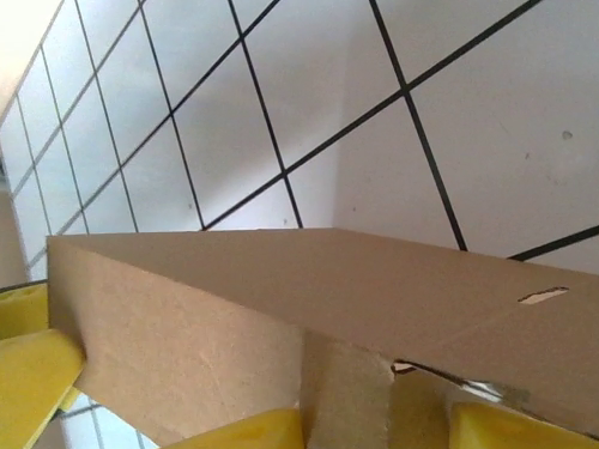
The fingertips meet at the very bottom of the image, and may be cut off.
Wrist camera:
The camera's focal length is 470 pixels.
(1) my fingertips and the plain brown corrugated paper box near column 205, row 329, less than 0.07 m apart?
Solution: Yes
